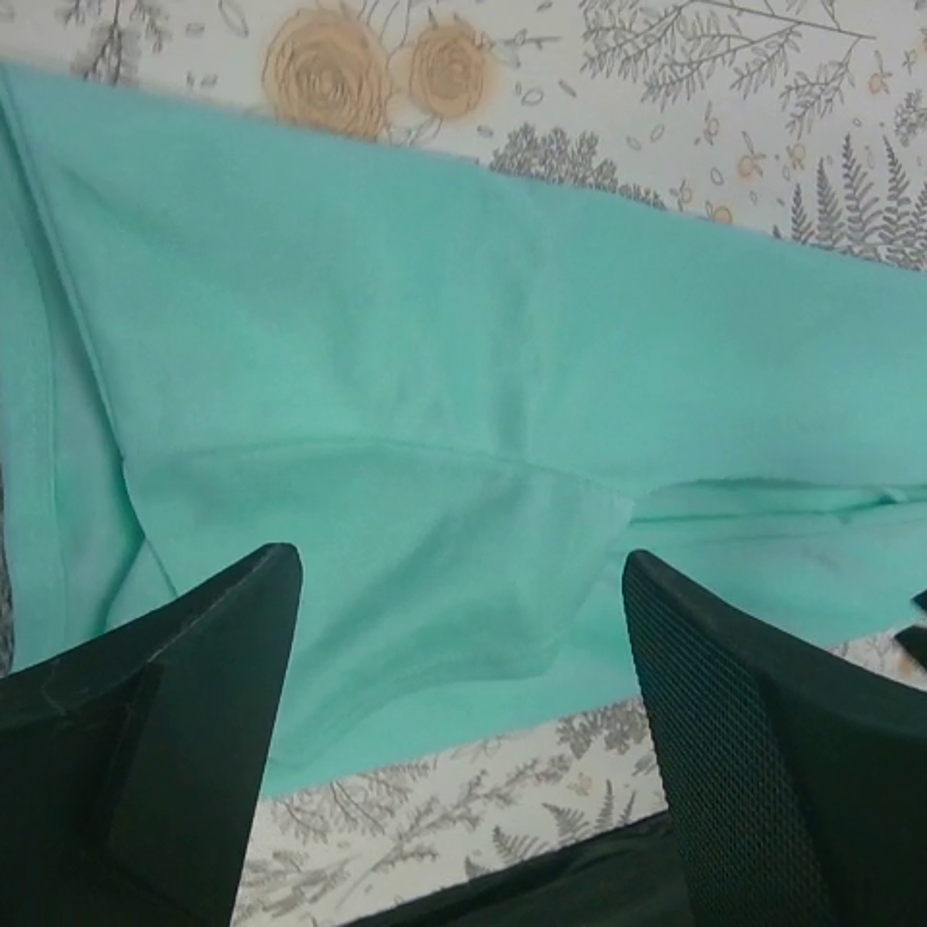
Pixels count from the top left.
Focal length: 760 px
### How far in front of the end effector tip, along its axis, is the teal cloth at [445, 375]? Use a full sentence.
The gripper's remaining advance to be level with the teal cloth at [445, 375] is 111 mm.

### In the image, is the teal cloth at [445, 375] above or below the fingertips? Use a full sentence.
The teal cloth at [445, 375] appears above the fingertips in the image.

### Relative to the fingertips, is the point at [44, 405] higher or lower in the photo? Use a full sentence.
The point at [44, 405] is higher in the photo.

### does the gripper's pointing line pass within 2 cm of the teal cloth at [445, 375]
nope

